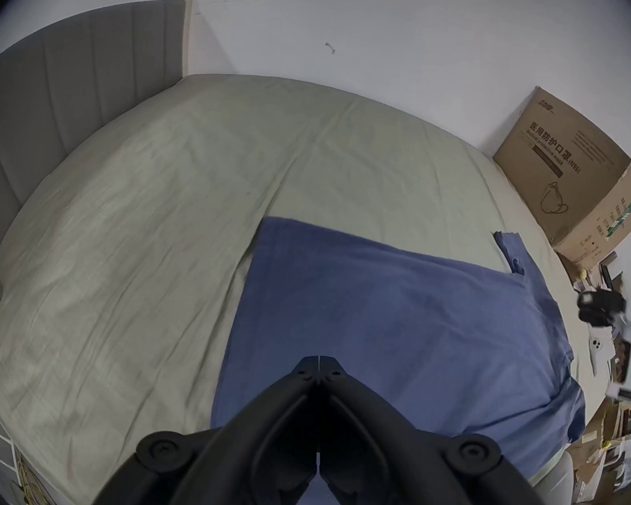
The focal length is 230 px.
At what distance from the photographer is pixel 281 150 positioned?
363 mm

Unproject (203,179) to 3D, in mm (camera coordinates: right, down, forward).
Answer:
(-157, -104, 283)

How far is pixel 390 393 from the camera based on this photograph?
0.579ft

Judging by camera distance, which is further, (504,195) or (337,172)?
(504,195)

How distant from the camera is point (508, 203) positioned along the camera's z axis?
1.761ft

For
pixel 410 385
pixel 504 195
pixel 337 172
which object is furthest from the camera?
pixel 504 195

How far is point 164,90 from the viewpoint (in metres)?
0.53

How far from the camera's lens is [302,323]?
0.20 metres

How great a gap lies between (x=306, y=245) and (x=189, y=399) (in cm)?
19.2

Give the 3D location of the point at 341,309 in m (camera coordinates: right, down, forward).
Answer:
(0.026, 0.056, 0.215)

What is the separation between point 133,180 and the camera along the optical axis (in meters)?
0.26

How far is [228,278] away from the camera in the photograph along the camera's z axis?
210 mm

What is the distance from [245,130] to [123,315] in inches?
14.76

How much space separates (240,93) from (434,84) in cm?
75.1

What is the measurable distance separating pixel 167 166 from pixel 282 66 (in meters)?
0.73

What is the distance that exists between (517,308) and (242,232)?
44.1cm

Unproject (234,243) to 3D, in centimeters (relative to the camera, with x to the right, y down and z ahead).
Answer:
(-8.7, -1.0, 23.4)

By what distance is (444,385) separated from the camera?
188 mm

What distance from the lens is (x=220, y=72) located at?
68.6 centimetres

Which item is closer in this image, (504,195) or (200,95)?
(200,95)

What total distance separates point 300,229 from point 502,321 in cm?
32.6

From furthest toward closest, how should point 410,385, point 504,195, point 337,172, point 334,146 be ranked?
1. point 504,195
2. point 334,146
3. point 337,172
4. point 410,385

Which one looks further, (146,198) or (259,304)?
(146,198)
